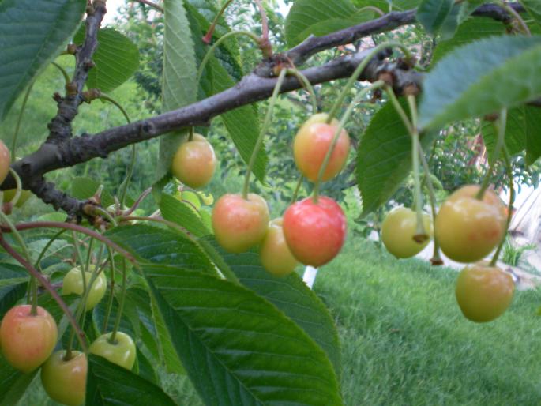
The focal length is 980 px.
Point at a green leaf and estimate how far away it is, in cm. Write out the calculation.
Pixel: (289, 301)
Endpoints: (215, 241), (340, 348)
Size in pixels = √((340 - 215)² + (348 - 241)²) = 165 px
True size ≈ 6.1 cm
Depth = focal length × true size / size in pixels = 980 × 6.1 / 165 = 36.2 cm
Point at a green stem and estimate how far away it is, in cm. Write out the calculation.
Pixel: (416, 170)
Endpoints: (410, 95), (421, 241)
Size in pixels = √((421 - 410)² + (241 - 95)²) = 146 px
True size ≈ 3.8 cm
Depth = focal length × true size / size in pixels = 980 × 3.8 / 146 = 25.5 cm
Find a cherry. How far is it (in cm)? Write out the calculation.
Pixel: (470, 224)
Endpoints: (449, 257), (490, 191)
Size in pixels = √((490 - 449)² + (257 - 191)²) = 78 px
True size ≈ 2.1 cm
Depth = focal length × true size / size in pixels = 980 × 2.1 / 78 = 26.4 cm
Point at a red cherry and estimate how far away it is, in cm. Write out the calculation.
Pixel: (314, 230)
Endpoints: (313, 265), (320, 196)
Size in pixels = √((320 - 313)² + (265 - 196)²) = 69 px
True size ≈ 1.9 cm
Depth = focal length × true size / size in pixels = 980 × 1.9 / 69 = 27.0 cm
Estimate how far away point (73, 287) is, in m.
0.39
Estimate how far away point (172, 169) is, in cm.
34.6
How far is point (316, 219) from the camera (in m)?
0.27
